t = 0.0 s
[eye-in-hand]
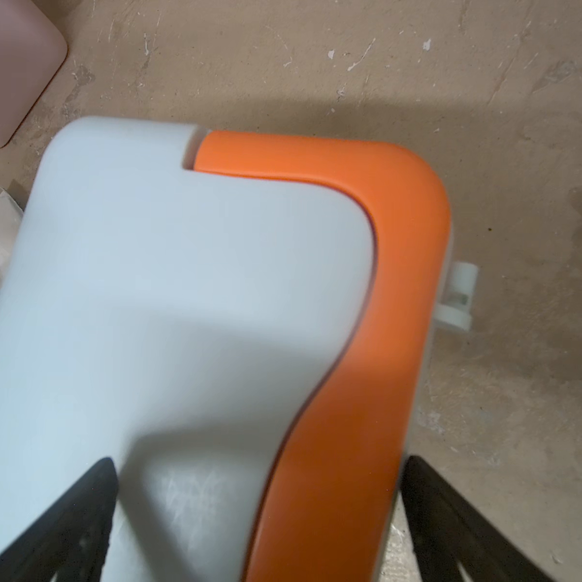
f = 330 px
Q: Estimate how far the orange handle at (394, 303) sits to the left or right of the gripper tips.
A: The lateral shift required before the jaws line up with the orange handle at (394, 303) is 3.5 cm right.
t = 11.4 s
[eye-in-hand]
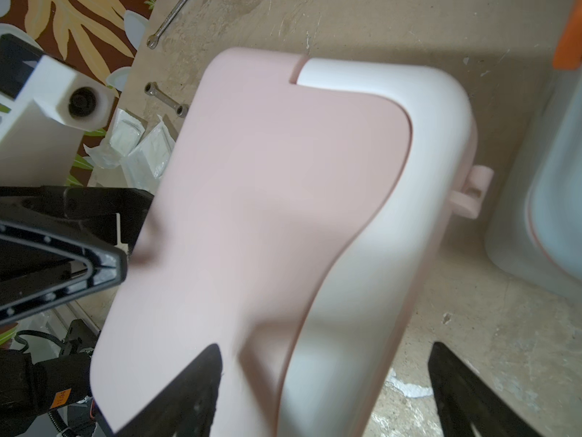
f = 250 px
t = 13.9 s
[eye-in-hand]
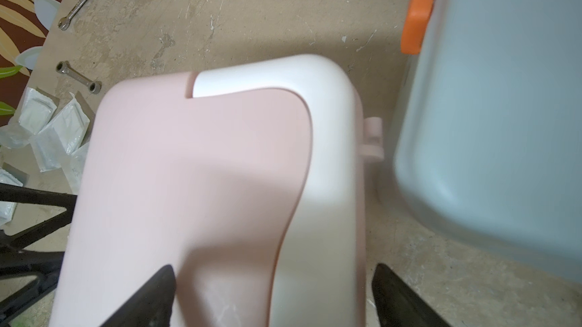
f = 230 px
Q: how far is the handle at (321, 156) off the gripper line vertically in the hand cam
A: In the gripper's own frame, the handle at (321, 156)'s up/down displacement from the approach line is 4.6 cm up.
